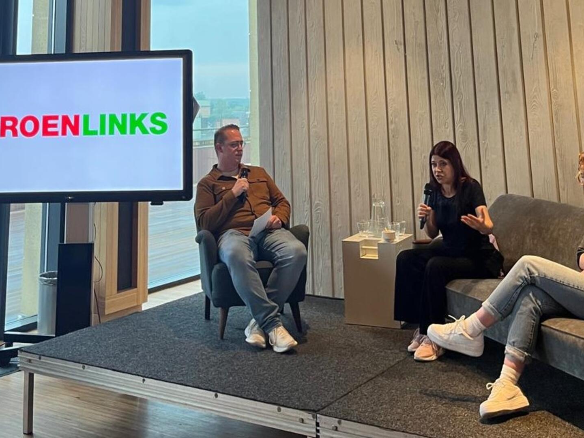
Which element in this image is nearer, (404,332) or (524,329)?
(524,329)

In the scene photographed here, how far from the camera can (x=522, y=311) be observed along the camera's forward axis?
7.34ft

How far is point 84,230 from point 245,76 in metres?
3.09

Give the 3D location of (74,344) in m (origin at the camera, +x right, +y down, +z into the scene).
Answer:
(-1.16, 0.67, 3.04)

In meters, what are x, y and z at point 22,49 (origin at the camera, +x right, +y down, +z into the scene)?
(-1.96, -1.23, 4.13)

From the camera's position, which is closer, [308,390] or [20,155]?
[308,390]

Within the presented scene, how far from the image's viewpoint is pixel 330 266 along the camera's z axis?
13.9ft

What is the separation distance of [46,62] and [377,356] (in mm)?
2551

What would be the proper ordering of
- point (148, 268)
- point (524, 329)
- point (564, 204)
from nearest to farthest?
1. point (524, 329)
2. point (564, 204)
3. point (148, 268)

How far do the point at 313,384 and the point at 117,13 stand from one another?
10.8 feet

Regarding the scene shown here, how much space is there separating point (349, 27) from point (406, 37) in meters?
0.46

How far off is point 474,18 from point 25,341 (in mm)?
3449

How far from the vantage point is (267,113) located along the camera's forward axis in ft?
14.8

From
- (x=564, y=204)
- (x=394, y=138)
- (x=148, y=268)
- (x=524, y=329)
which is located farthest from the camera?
(x=148, y=268)

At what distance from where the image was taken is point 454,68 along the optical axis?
11.9 feet

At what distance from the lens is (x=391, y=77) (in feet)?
12.8

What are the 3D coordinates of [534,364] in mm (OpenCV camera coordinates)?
(1184, 712, 2708)

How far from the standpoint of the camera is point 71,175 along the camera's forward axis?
336 cm

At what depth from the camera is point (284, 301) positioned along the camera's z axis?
322cm

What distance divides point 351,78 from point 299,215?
111 centimetres

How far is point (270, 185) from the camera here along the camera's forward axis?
361cm

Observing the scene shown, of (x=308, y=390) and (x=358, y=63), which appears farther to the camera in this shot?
(x=358, y=63)

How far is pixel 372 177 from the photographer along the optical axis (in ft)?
13.2
